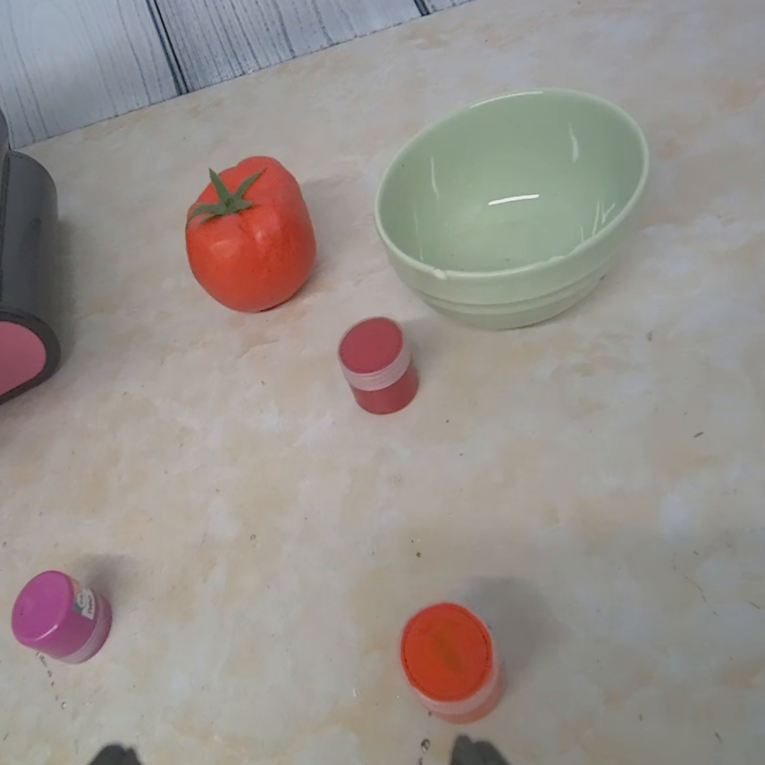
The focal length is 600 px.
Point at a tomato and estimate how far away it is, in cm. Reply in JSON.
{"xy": [247, 226], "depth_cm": 31.3}
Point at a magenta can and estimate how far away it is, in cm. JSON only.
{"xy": [62, 617], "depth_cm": 26.3}
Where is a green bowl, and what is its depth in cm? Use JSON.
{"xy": [508, 200], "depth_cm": 30.8}
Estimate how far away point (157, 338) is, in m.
0.381
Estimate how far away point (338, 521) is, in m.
0.274
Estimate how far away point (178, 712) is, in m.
0.255
